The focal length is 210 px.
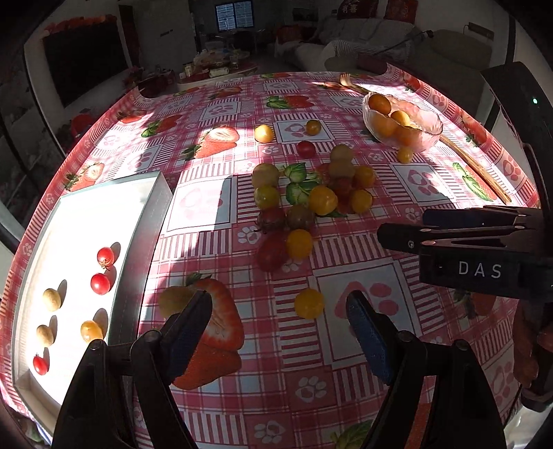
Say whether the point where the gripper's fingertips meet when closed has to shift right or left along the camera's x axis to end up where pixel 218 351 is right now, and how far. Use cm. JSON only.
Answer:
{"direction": "left", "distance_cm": 4.0}

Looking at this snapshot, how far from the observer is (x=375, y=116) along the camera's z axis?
21.1cm

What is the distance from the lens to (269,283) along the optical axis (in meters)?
0.149

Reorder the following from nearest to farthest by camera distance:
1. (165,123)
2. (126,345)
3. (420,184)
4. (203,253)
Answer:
(126,345) → (203,253) → (420,184) → (165,123)

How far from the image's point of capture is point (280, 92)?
1.224 ft

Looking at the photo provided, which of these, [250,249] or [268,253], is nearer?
[268,253]

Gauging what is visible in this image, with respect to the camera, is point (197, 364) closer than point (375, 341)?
No

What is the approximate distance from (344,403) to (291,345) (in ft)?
0.178

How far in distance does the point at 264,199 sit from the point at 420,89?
1.740 ft

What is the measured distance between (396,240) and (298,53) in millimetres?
2554

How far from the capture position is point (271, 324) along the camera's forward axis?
0.434 ft

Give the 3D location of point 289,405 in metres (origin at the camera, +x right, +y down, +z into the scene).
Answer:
(0.007, 0.104, 0.101)

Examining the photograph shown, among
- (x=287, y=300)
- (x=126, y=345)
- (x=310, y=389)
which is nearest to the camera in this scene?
(x=126, y=345)

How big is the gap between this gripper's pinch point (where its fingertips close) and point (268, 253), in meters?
0.028

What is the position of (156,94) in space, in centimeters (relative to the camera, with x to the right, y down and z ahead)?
(-190.7, -221.2, 238.2)

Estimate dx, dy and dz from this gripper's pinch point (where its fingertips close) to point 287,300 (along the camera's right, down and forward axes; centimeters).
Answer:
(0.6, 0.9, 1.1)

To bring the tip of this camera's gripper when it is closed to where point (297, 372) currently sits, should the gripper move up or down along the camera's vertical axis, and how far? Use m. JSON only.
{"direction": "down", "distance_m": 0.050}

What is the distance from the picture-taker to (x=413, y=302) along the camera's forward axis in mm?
131

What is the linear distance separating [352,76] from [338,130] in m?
0.385

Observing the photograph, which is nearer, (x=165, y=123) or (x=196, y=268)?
(x=196, y=268)

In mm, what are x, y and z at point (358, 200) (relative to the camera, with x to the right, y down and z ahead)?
(67, -31, 170)

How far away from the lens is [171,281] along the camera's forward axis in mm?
152

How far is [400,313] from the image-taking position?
0.421ft

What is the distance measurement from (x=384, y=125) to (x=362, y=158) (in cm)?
5.3

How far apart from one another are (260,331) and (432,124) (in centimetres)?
34.7

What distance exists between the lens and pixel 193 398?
10.2 centimetres

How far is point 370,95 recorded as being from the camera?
0.241 m
